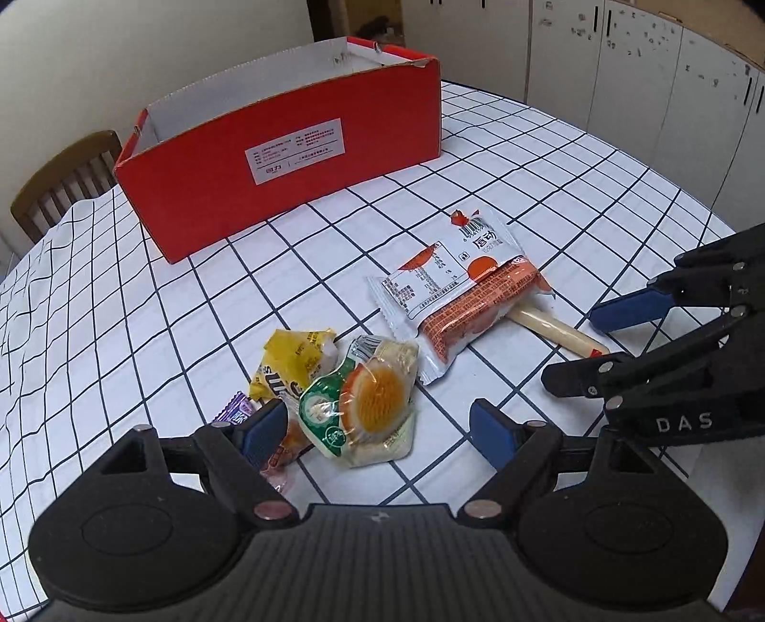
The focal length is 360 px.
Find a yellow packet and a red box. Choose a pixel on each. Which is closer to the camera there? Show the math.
Yellow packet: at (296, 357), depth ≈ 15.9 cm
Red box: at (232, 149), depth ≈ 22.7 cm
Comparison: 15.9 < 22.7
Closer: yellow packet
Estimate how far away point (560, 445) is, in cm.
8.5
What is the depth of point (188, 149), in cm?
20.9
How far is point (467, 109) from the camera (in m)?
0.400
